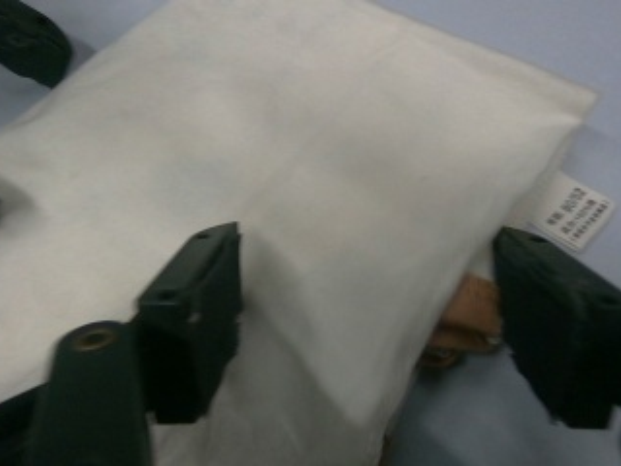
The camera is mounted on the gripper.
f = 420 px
**Report the depth value at the white label. (in millimeters) Reply in plain English.**
It's about 113 mm away.

